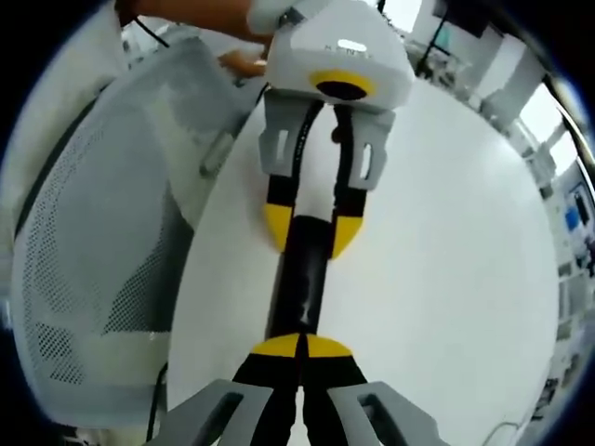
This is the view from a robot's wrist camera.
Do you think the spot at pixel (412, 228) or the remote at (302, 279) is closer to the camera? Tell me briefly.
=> Pretty sure it's the remote at (302, 279).
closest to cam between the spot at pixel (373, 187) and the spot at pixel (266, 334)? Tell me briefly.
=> The spot at pixel (373, 187), it seems.
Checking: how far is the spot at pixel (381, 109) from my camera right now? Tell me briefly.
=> The depth is 10.2 cm.
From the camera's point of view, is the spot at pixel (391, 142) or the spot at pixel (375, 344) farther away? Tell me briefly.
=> The spot at pixel (391, 142) is further.
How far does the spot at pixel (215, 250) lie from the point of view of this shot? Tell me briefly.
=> Around 18.5 cm.
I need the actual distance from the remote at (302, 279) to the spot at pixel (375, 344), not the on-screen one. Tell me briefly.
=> I'd say 10.3 cm.
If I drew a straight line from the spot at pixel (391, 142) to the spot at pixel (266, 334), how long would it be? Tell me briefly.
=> Estimated: 31.0 cm.
